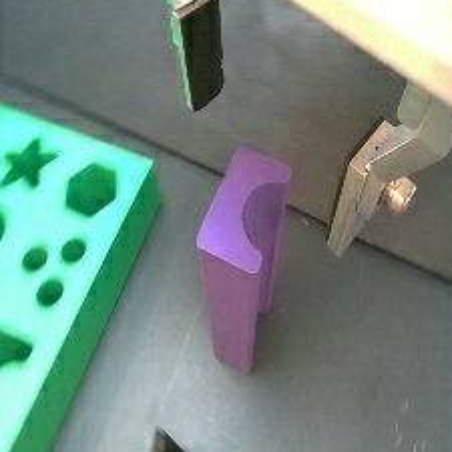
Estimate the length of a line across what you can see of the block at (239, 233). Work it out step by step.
Physical span ≈ 14.6 cm
Opposite edges: (220, 358), (252, 151)
Span in pixels = √((252 - 220)² + (358 - 151)²) = 209 px
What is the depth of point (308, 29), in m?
0.322
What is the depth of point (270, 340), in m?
0.294
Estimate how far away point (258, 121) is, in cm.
35.0
